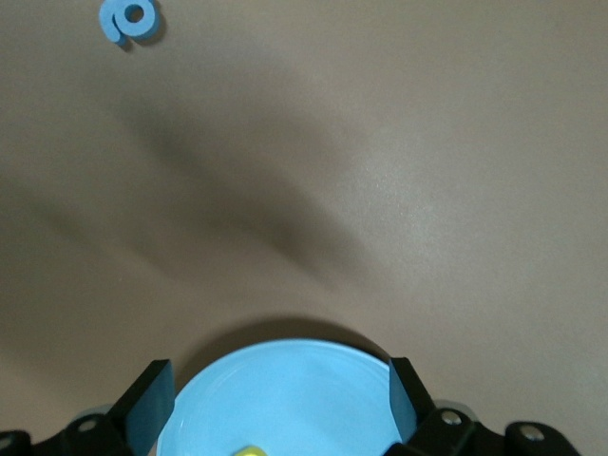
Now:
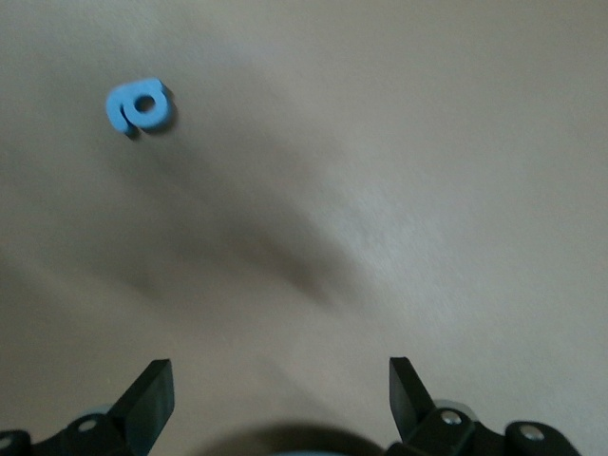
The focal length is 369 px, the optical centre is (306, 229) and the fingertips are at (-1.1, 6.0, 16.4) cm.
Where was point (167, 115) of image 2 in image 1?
[155, 25]
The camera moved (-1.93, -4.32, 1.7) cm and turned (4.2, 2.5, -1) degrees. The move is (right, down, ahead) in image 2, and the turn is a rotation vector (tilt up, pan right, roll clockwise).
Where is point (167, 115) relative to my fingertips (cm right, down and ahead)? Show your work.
In image 1: (155, 25)
Lens distortion: small
With the camera's turn undone = (155, 25) rotated by (-4.2, -2.5, 1) degrees = (145, 53)
Parallax in y = 53 - 115 = -62 px
Pixels from centre = 53 - 229 = -176 px
Depth = (focal length · move down - pixels from centre · move ahead) / parallax = (369 · (-4.32) - (-176) · 1.7) / (-62) = (-1594.08 - (-299.2)) / (-62) = -1294.88 / (-62) = 20.9 cm
Right of the camera = (x - centre x) · depth / focal length = (167 - 306) · 20.9 / 369 = -7.9 cm
Down from the camera = (y - centre y) · depth / focal length = (115 - 229) · 20.9 / 369 = -6.5 cm
From the fingertips = (right, down, depth) - fingertips = (-7.9, -6.5, 20.9) - (-1.1, 6.0, 16.4) = (-6.8, -12.5, 4.5) cm
Is that point where the fingertips would close? no
